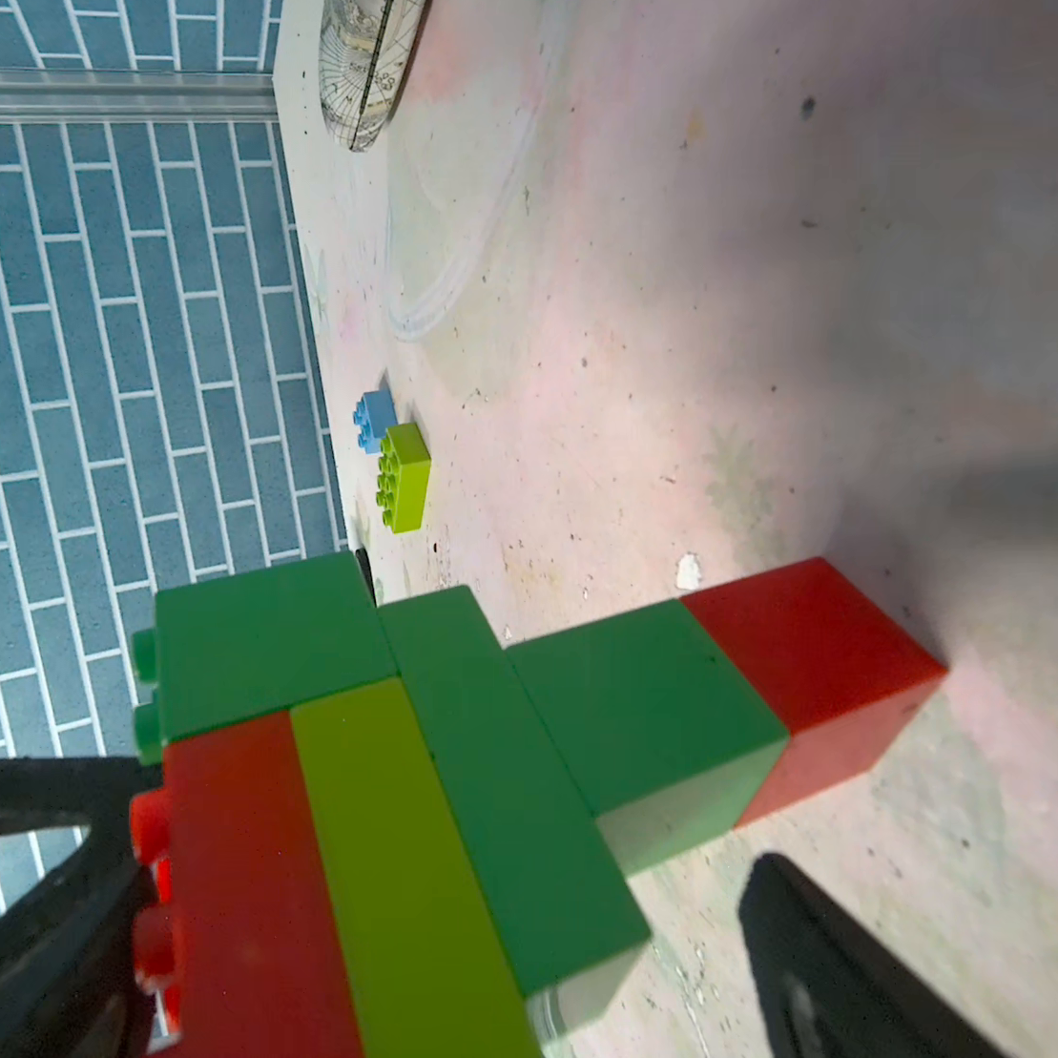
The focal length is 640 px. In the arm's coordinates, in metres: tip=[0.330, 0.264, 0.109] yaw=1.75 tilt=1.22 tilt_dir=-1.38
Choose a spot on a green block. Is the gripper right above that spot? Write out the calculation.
Green block: pixel (671, 741)
Going straight down, the gripper lands at: (687, 798)
Gap right in the picture: about -0.002 m
Gap up in the picture: about 0.011 m
Picture right, in the arm's axes = (cos(yaw), sin(yaw)) = (cos(1.75), sin(1.75)) = (-0.178, 0.984)
Picture up, in the arm's axes = (-sin(yaw), cos(yaw)) = (-0.984, -0.178)
Move = gap right * picture right + gap up * picture up = -0.002 * (-0.178, 0.984) + 0.011 * (-0.984, -0.178) = (-0.010, -0.004) m
Goal = tip + move = (0.330, 0.264) + (-0.010, -0.004) = (0.320, 0.260) m
Length of the move = sqrt((-0.010)^2 + (-0.004)^2) = 0.011 m
Lined up (within 0.02 m)? 0.011 < 0.02, so yes
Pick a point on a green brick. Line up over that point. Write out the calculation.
Green brick: pixel (270, 637)
Going straight down, the gripper lands at: (687, 798)
Gap right in the picture: about -0.035 m
Gap up in the picture: about 0.022 m
Picture right, in the arm's axes = (cos(yaw), sin(yaw)) = (cos(1.75), sin(1.75)) = (-0.178, 0.984)
Picture up, in the arm's axes = (-sin(yaw), cos(yaw)) = (-0.984, -0.178)
Move = gap right * picture right + gap up * picture up = -0.035 * (-0.178, 0.984) + 0.022 * (-0.984, -0.178) = (-0.015, -0.038) m
Goal = tip + move = (0.330, 0.264) + (-0.015, -0.038) = (0.315, 0.226) m
Length of the move = sqrt((-0.015)^2 + (-0.038)^2) = 0.041 m
Lined up before the move (within 0.02 m)? 0.041 >= 0.02, so no
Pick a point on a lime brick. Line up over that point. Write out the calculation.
Lime brick: pixel (435, 991)
Going straight down, the gripper lands at: (687, 798)
Gap right in the picture: about 0.017 m (measured in the arm's xy plane; from this camera angle, the point appears left of the landing spot)
Gap up in the picture: about 0.007 m (measured in the arm's xy plane; from this camera angle, the point appears below the landing spot)
Picture right, in the arm's axes = (cos(yaw), sin(yaw)) = (cos(1.75), sin(1.75)) = (-0.178, 0.984)
Picture up, in the arm's axes = (-sin(yaw), cos(yaw)) = (-0.984, -0.178)
Move = gap right * picture right + gap up * picture up = 0.017 * (-0.178, 0.984) + 0.007 * (-0.984, -0.178) = (-0.010, 0.015) m
Goal = tip + move = (0.330, 0.264) + (-0.010, 0.015) = (0.320, 0.279) m
Length of the move = sqrt((-0.010)^2 + 0.015^2) = 0.018 m
Lined up before the move (within 0.02 m)? 0.018 < 0.02, so yes
